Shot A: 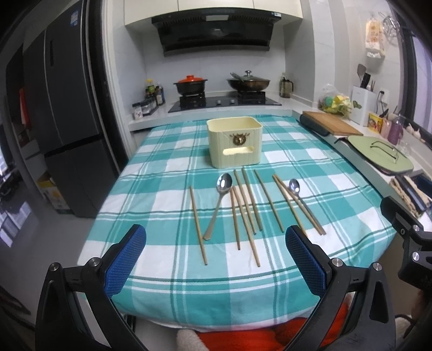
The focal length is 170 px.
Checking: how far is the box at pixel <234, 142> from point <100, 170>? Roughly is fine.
Approx. 40 inches.
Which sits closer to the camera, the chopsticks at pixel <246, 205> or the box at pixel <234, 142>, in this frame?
The chopsticks.
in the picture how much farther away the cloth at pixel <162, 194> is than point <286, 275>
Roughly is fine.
Approx. 8 inches.
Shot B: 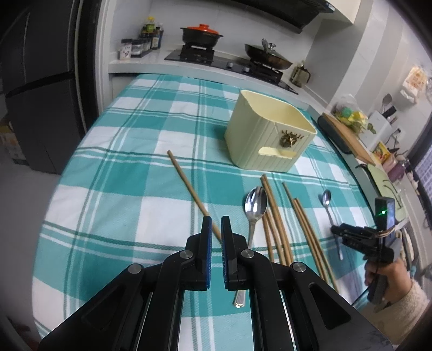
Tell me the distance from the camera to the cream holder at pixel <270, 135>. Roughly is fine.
Approx. 11 inches.
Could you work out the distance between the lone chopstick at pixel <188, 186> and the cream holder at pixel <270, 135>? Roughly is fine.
Approx. 7 inches.
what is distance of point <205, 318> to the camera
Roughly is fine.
Approx. 6 inches.
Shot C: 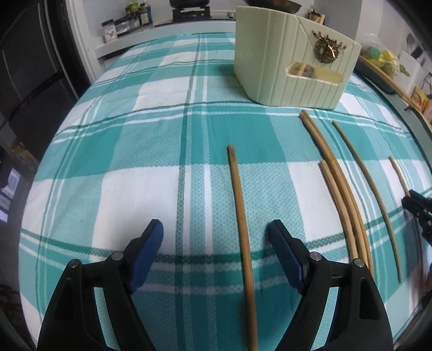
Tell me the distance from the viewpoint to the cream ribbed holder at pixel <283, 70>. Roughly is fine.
Approx. 6 inches.
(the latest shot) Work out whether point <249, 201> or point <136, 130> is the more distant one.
Point <136, 130>.
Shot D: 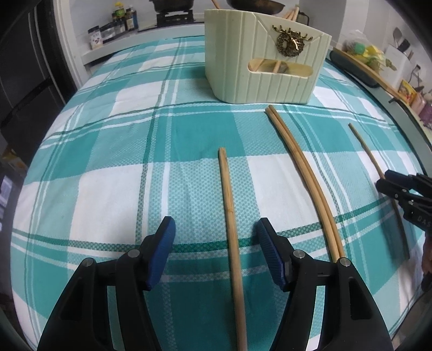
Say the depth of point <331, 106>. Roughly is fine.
Approx. 9 inches.
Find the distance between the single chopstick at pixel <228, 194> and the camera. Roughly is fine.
Approx. 5 inches.
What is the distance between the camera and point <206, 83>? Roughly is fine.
Approx. 9 inches.
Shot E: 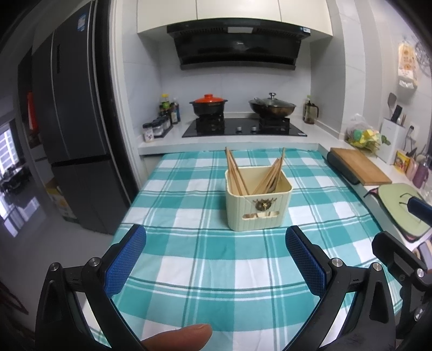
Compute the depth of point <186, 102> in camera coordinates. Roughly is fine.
Approx. 49 inches.
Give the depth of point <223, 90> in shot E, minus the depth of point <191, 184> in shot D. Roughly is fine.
41 inches.
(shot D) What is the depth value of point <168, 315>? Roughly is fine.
Approx. 3 inches.
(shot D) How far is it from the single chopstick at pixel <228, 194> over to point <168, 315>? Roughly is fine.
Approx. 4 inches.
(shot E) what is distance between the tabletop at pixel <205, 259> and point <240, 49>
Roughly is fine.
Approx. 47 inches.
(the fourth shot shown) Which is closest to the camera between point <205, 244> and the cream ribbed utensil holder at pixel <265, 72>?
Point <205, 244>.
